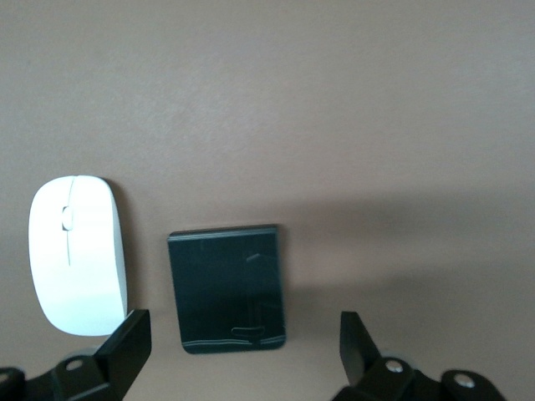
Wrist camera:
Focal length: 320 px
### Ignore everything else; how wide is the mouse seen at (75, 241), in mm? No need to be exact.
55 mm

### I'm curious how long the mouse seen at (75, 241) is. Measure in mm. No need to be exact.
105 mm

